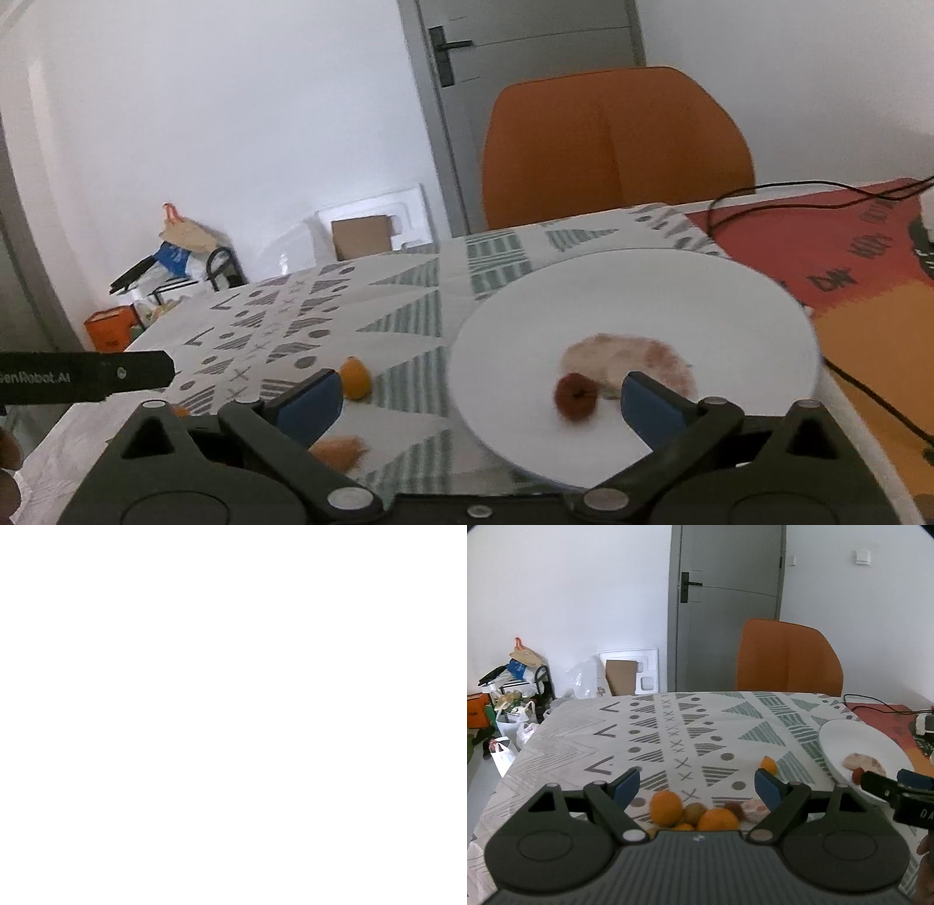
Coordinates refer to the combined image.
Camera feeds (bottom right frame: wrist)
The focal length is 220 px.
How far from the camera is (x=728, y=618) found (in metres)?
1.514

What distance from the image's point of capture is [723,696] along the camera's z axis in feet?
1.569

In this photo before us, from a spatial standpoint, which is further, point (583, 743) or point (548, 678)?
point (548, 678)

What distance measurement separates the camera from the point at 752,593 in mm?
1434

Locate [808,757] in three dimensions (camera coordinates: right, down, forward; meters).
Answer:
(0.175, 0.059, 0.312)

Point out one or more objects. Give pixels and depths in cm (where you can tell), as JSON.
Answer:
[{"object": "lone kumquat", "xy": [768, 765]}, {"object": "orange chair", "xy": [788, 662], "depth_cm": 76.2}, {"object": "brownish fruit", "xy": [695, 813], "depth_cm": 20.4}, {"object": "orange kumquat", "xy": [666, 807], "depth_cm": 20.0}, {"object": "patterned tablecloth", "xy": [671, 730], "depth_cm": 35.8}]

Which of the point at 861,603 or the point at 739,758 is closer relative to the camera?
the point at 739,758

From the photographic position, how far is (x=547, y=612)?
121.6cm

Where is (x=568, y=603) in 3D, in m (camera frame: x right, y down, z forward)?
(-0.976, -0.870, 1.233)

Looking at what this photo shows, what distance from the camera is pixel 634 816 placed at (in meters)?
0.216

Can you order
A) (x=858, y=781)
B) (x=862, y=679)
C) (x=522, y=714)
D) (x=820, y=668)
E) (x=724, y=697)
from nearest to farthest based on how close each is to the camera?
(x=858, y=781) → (x=724, y=697) → (x=820, y=668) → (x=862, y=679) → (x=522, y=714)

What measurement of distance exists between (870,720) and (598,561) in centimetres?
177.0

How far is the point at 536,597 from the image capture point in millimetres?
1121

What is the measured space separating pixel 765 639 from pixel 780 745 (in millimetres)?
496

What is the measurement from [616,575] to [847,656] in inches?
61.71

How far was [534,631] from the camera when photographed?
1.255 metres

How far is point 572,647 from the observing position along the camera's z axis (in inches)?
55.68

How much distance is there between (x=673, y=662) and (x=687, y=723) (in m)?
1.343
